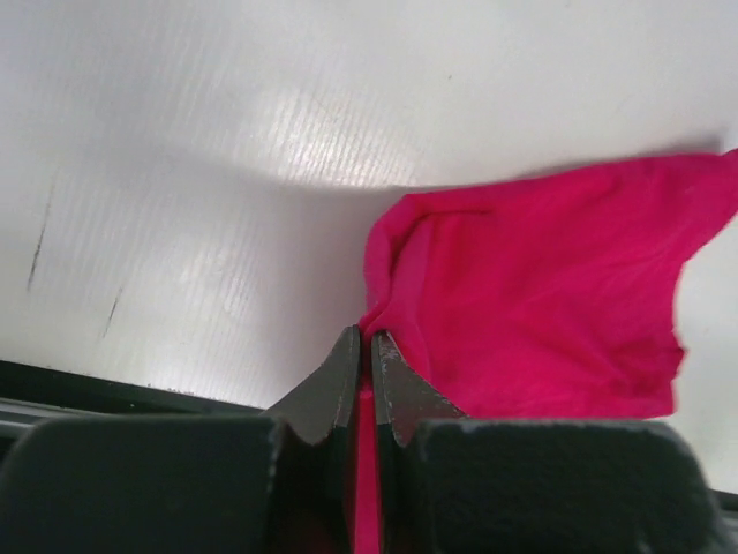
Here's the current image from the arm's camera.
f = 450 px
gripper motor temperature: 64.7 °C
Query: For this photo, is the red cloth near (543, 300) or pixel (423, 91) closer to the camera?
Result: pixel (423, 91)
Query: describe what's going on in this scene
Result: a dark two-fingered gripper is pinching a bright pinkish-red cloth by its edge. the cloth is spread over a pale, slightly shiny surface with a few dark scratches on it. there's a dark edge running along the lower part of the view.
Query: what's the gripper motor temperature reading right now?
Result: 64.7 °c
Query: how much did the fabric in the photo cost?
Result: can't tell from a photo
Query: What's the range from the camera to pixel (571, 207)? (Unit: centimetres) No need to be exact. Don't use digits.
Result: thirty centimetres
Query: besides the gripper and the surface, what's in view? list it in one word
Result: cloth
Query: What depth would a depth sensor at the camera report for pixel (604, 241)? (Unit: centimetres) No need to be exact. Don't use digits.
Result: thirty-one centimetres
